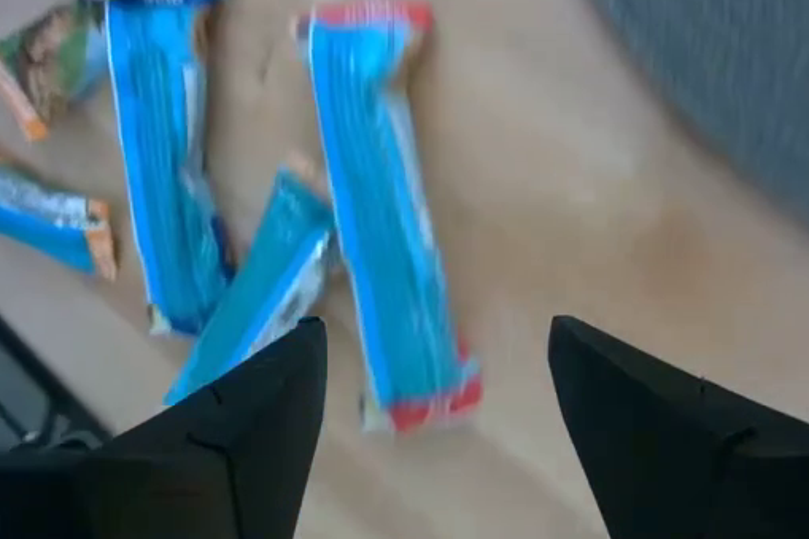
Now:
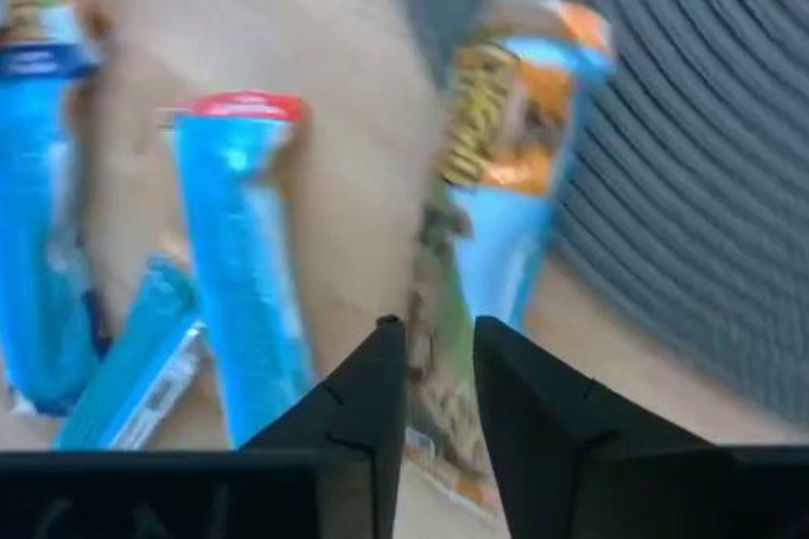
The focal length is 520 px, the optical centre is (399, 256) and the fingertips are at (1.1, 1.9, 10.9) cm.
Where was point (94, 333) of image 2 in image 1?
[222, 257]
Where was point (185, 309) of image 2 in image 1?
[312, 224]
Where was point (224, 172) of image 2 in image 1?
[356, 80]
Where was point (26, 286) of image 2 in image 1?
[164, 207]
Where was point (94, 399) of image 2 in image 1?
[224, 319]
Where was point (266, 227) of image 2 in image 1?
[397, 135]
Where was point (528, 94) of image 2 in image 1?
out of view
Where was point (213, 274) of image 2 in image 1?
[348, 181]
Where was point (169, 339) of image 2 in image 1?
[297, 255]
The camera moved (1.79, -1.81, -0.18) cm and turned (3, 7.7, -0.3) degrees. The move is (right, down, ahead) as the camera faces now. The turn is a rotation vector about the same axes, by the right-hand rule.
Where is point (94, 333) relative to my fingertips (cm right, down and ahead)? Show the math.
Same point in image 1: (222, 257)
Lens distortion: small
With the camera's turn undone = (222, 257) rotated by (-3, -7.7, 0.3) degrees = (139, 284)
Disparity in y = 284 - 333 = -49 px
Pixels from centre = 284 - 256 = 28 px
Depth = (focal length * move down - pixels from centre * move ahead) / disparity = (520 * (-1.81) - 28 * (-0.18)) / (-49) = (-941.2 - (-5.04)) / (-49) = -936.16 / (-49) = 19.1 cm
Right of the camera = (x - centre x) * depth / focal length = (94 - 399) * 19.1 / 520 = -11.2 cm
Down from the camera = (y - centre y) * depth / focal length = (333 - 256) * 19.1 / 520 = 2.8 cm
From the fingertips = (right, down, depth) - fingertips = (-11.2, 2.8, 19.1) - (1.1, 1.9, 10.9) = (-12.3, 0.9, 8.2) cm
Is that point where the fingertips would close? no
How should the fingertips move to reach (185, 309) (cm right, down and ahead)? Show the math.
Same point in image 1: (312, 224)
Lens distortion: small
With the camera's turn undone = (312, 224) rotated by (-3, -7.7, 0.3) degrees = (238, 250)
Disparity in y = 250 - 309 = -59 px
Pixels from centre = 250 - 256 = -6 px
Depth = (focal length * move down - pixels from centre * move ahead) / disparity = (520 * (-1.81) - (-6) * (-0.18)) / (-59) = (-941.2 - 1.08) / (-59) = -942.28 / (-59) = 16.0 cm
Right of the camera = (x - centre x) * depth / focal length = (185 - 399) * 16.0 / 520 = -6.6 cm
Down from the camera = (y - centre y) * depth / focal length = (309 - 256) * 16.0 / 520 = 1.6 cm
From the fingertips = (right, down, depth) - fingertips = (-6.6, 1.6, 16.0) - (1.1, 1.9, 10.9) = (-7.7, -0.3, 5.1) cm
Is that point where the fingertips would close? no
